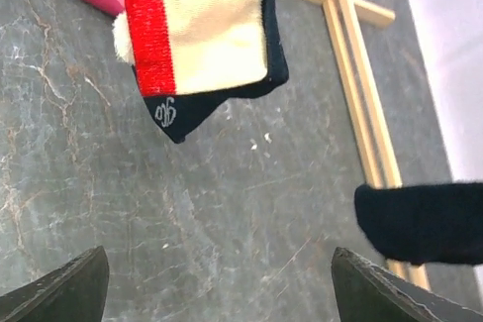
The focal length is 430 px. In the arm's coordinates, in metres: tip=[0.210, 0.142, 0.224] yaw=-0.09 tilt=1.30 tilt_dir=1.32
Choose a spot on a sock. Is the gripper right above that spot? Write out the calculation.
Sock: pixel (196, 29)
Spot straight below the gripper: (78, 320)
Offset right in the picture ≈ -0.012 m (as if seen from straight overhead; perspective puts the point's pixel right of the landing spot)
Offset up in the picture ≈ 0.095 m
Picture right, in the arm's axes = (cos(yaw), sin(yaw)) = (cos(-0.09), sin(-0.09)) = (0.996, -0.090)
Picture up, in the arm's axes = (-sin(yaw), cos(yaw)) = (0.090, 0.996)
Move = offset right × picture right + offset up × picture up = -0.012 × (0.996, -0.090) + 0.095 × (0.090, 0.996) = (-0.003, 0.096) m
Goal = tip + move = (0.210, 0.142) + (-0.003, 0.096) = (0.207, 0.238) m
Length of the move = √((-0.003)² + 0.096²) = 0.096 m
Lined up (within 0.02 m)? 0.096 ≥ 0.02, so no
